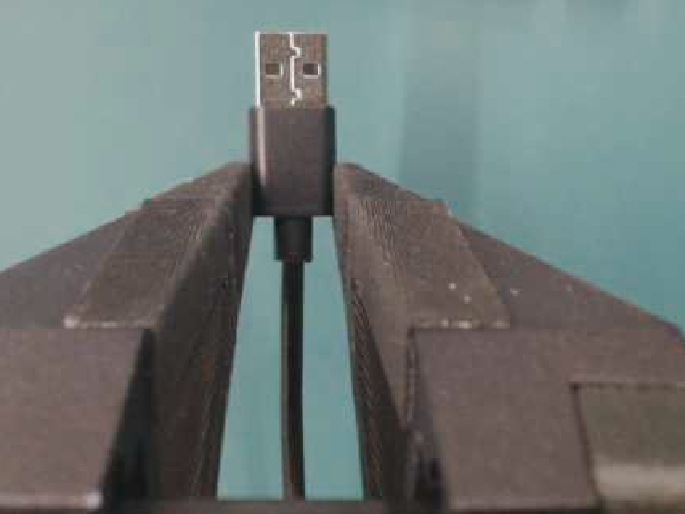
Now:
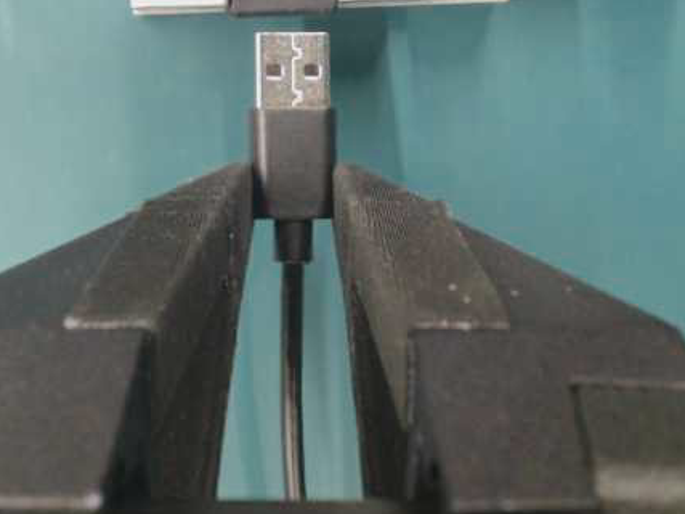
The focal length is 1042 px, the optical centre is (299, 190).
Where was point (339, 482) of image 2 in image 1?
hidden
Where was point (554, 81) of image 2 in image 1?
out of view
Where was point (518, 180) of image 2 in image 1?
[646, 90]
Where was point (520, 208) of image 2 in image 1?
[645, 114]
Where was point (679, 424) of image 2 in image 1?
on the gripper
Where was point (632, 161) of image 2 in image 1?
out of view
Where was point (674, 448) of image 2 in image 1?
on the gripper
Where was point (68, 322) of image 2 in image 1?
on the gripper
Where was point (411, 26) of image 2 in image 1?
out of view
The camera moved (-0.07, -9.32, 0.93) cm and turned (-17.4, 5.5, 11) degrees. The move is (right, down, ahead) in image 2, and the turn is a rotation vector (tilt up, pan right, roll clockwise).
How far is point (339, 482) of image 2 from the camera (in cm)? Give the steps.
Same point in image 1: hidden, so can't triangulate
Estimated depth ~ 19.3 cm
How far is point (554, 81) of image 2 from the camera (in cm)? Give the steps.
Same point in image 1: out of view, so can't triangulate
Estimated depth ~ 19.2 cm
